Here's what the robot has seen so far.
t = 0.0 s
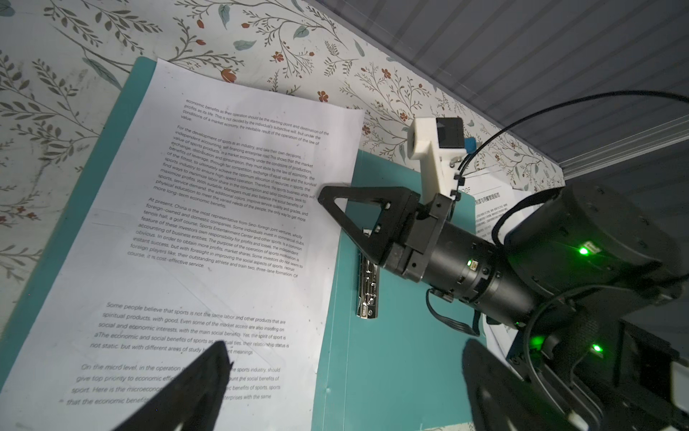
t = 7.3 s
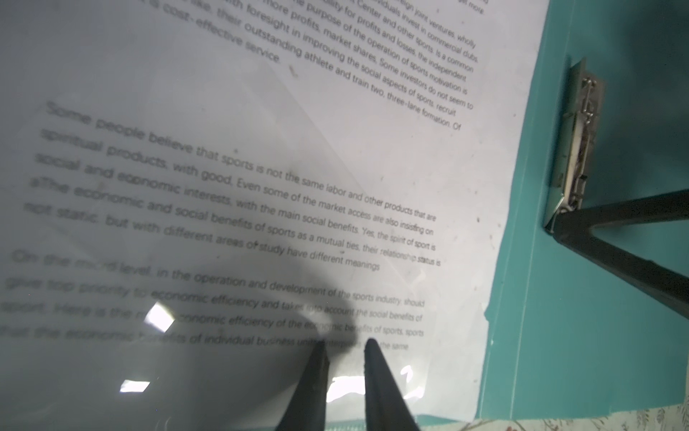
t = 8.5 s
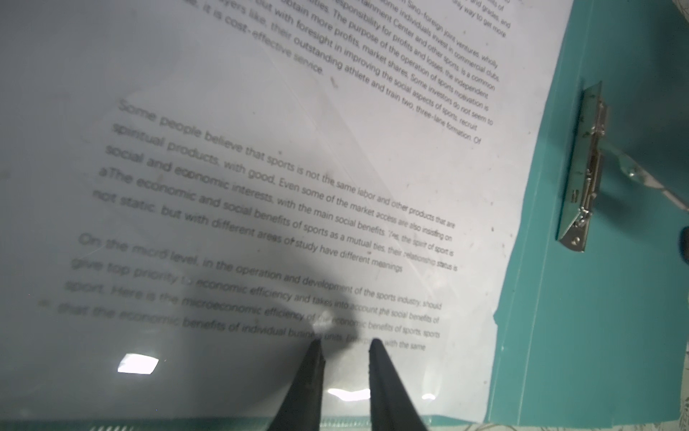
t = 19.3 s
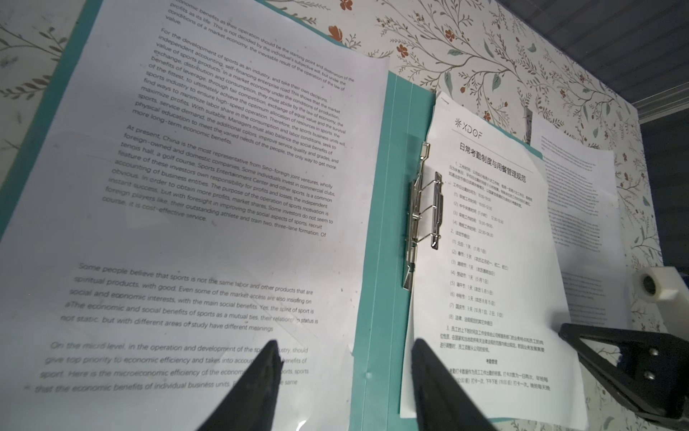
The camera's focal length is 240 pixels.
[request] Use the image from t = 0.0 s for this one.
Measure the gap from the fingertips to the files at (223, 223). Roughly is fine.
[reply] about 185 millimeters
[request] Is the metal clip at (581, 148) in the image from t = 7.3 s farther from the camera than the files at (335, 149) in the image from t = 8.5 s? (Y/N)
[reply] Y
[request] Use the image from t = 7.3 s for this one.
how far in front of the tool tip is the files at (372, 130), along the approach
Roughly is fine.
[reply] about 47 millimeters
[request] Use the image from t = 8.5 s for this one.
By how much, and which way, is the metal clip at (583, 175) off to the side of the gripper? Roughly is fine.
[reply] right by 153 millimeters
